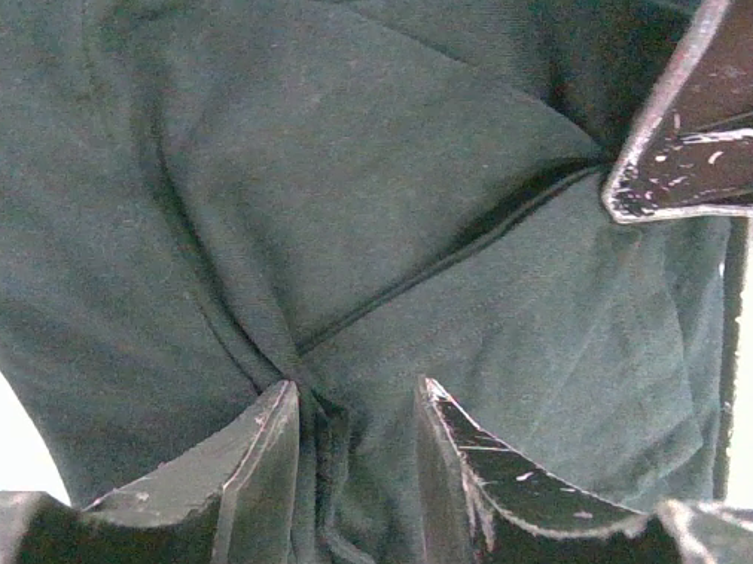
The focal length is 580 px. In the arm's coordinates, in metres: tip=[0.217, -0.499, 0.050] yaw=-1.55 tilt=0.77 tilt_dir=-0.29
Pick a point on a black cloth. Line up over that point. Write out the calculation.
Black cloth: pixel (359, 186)
Where the gripper would land: (335, 375)
Gap right in the image ≈ 0.008 m
Gap up in the image ≈ 0.053 m
Image right, in the arm's axes = (cos(yaw), sin(yaw)) = (cos(-1.55), sin(-1.55)) = (0.021, -1.000)
Image up, in the arm's axes = (-sin(yaw), cos(yaw)) = (1.000, 0.021)
Move = gap right × image right + gap up × image up = 0.008 × (0.021, -1.000) + 0.053 × (1.000, 0.021) = (0.053, -0.007) m
New position = tip + move = (0.217, -0.499) + (0.053, -0.007) = (0.270, -0.506) m
Distance to move = √(0.053² + (-0.007)²) = 0.053 m
Lined up before the move (within 0.02 m)? 0.053 ≥ 0.02, so no
